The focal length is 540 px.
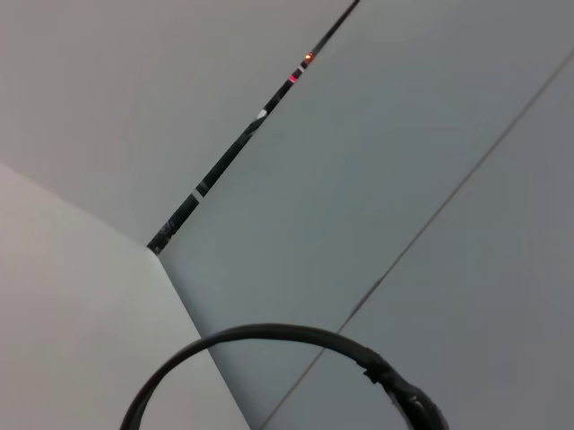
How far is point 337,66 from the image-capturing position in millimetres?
781

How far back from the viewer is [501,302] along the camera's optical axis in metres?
0.457

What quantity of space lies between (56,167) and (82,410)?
17.00 inches

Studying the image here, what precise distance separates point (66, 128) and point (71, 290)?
0.271 m

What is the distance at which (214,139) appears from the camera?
803mm

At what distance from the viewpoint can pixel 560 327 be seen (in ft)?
1.368

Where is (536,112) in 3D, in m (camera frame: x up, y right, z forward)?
(0.100, 0.233, 0.524)

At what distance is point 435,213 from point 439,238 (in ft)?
0.099

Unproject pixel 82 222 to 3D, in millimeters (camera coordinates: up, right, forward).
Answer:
(-8, -280, 726)

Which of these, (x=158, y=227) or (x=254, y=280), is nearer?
(x=254, y=280)

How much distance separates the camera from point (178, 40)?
28.35 inches

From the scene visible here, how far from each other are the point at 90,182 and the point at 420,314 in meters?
0.493

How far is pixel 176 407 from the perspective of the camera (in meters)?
0.487

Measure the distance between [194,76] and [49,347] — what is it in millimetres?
441

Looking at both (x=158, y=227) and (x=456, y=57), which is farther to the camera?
(x=158, y=227)

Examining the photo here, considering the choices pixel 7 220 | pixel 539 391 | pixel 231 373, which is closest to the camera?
pixel 539 391

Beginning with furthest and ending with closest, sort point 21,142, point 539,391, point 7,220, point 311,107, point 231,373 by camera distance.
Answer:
1. point 311,107
2. point 21,142
3. point 231,373
4. point 7,220
5. point 539,391

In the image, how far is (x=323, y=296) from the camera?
58.9cm

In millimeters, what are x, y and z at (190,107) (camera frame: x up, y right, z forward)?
(153, -144, 767)

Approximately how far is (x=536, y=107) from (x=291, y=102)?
38.0 centimetres

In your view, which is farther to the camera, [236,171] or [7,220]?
[236,171]

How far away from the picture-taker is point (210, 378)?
59.5 centimetres

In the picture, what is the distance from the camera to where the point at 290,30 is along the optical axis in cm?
77.5
